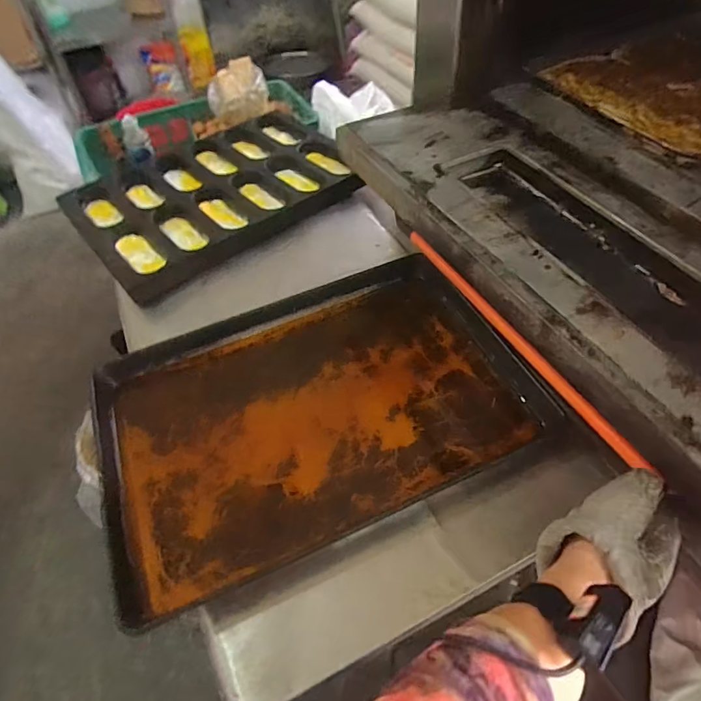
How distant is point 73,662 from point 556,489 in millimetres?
1303

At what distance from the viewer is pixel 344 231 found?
1.024 metres

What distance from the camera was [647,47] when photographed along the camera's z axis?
0.946m

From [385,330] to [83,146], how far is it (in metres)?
1.119

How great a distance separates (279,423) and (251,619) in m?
0.255

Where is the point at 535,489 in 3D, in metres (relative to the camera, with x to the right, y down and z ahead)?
(0.243, 0.183, 0.614)

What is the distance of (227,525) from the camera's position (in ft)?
2.008

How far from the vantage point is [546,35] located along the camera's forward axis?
82.2 cm

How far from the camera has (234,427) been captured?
69.6cm

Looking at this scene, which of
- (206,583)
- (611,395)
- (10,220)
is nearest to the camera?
(611,395)

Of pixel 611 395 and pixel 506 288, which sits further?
pixel 506 288

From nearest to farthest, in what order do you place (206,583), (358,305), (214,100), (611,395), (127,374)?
(611,395)
(206,583)
(127,374)
(358,305)
(214,100)

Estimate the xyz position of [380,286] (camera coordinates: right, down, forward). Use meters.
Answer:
(0.057, -0.120, 0.876)

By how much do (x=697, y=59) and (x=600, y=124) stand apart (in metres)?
0.343

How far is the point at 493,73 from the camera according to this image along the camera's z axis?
2.883ft

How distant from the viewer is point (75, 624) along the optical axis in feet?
4.060

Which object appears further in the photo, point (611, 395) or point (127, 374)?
point (127, 374)

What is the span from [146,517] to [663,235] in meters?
0.778

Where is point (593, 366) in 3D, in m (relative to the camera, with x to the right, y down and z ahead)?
(0.258, 0.017, 0.495)

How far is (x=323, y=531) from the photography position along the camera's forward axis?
60.3 centimetres

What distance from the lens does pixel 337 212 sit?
1.073 meters

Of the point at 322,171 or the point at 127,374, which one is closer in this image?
the point at 127,374

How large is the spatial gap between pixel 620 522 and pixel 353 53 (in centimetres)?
260.0
